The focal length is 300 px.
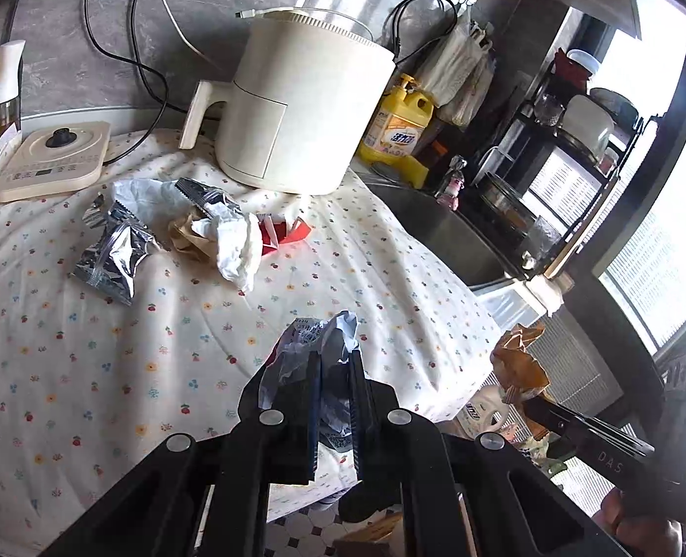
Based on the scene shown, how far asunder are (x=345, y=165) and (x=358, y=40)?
200 mm

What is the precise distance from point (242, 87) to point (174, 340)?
319mm

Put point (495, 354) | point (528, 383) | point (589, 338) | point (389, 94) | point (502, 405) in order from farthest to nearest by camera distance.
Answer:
point (502, 405), point (589, 338), point (389, 94), point (495, 354), point (528, 383)

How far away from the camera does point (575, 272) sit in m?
0.683

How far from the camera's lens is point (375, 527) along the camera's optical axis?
2.610 ft

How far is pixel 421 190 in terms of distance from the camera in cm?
73.0

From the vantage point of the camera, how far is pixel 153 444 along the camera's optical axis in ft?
0.463

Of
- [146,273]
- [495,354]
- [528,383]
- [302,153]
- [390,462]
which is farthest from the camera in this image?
[302,153]

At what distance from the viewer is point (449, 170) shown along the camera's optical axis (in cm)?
70.0

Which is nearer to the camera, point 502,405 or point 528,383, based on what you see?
point 528,383

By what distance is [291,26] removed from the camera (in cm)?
25.8

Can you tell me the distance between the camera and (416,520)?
0.137ft

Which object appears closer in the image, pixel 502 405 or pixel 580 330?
pixel 580 330

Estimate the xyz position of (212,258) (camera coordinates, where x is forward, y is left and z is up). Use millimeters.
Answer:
(247, 114, 18)

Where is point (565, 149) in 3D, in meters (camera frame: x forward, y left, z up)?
(0.543, -0.548, 0.317)

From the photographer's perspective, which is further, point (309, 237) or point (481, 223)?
point (481, 223)

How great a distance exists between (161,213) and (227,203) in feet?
0.262

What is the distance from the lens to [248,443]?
6.2cm

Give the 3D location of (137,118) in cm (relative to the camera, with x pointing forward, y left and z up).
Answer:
(39.1, 36.4, 28.9)

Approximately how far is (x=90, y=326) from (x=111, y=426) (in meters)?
0.085

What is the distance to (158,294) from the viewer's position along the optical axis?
0.713 ft

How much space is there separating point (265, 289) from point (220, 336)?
7.3 centimetres

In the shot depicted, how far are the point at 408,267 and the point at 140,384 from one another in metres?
0.329
